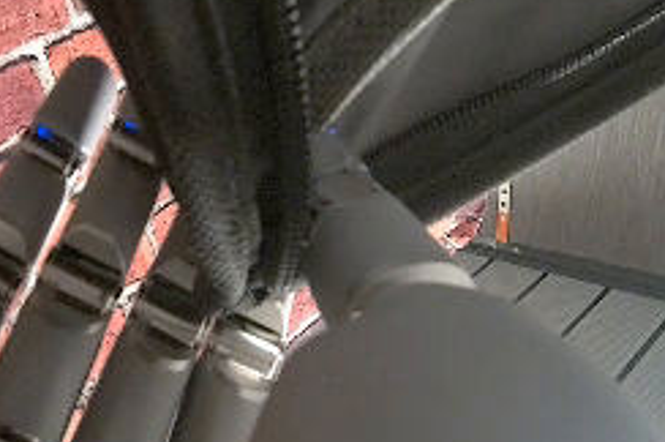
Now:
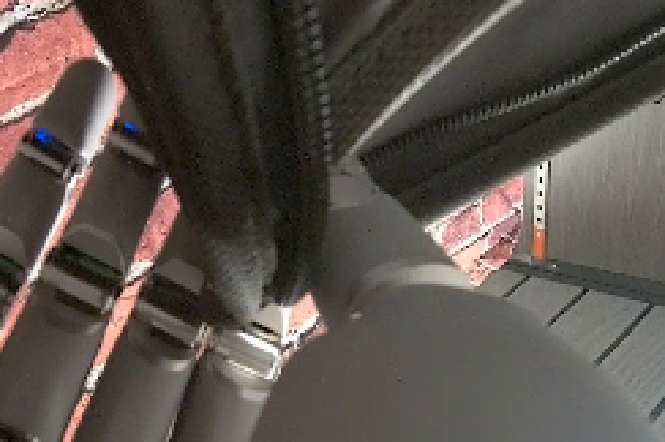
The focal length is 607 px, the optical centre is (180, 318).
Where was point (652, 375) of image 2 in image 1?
[607, 355]
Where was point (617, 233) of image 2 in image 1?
[577, 218]
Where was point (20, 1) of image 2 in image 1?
out of view
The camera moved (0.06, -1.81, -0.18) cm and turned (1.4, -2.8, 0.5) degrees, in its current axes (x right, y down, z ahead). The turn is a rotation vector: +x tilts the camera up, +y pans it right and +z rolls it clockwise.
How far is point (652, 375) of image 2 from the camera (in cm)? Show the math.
Same point in image 1: (607, 355)
Lens distortion: small
Without the rotation = (607, 355) rotated by (-1.4, 2.8, -0.5) degrees = (654, 368)
Parallax in y = 368 − 375 = -7 px, too small to triangulate
Depth by eye ≈ 180.7 cm
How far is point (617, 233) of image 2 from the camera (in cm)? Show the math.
Same point in image 1: (577, 218)
Lens distortion: small, but non-square pixels can throw off triangulation
Depth by eye ≈ 212.1 cm
